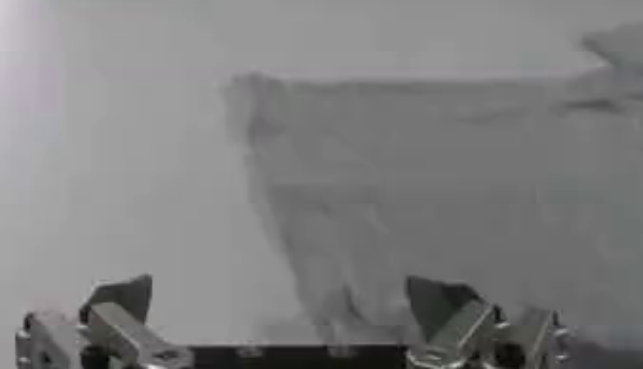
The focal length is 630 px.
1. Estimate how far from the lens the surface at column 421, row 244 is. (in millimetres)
I'd estimate 368 millimetres.
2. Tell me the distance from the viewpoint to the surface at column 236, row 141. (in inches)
Roughly 16 inches.
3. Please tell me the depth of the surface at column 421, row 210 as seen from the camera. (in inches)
About 15 inches from the camera.
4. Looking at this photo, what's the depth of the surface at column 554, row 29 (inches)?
About 24 inches.
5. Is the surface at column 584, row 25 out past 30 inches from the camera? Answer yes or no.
No
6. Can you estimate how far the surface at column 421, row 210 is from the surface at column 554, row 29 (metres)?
Approximately 0.32 metres.
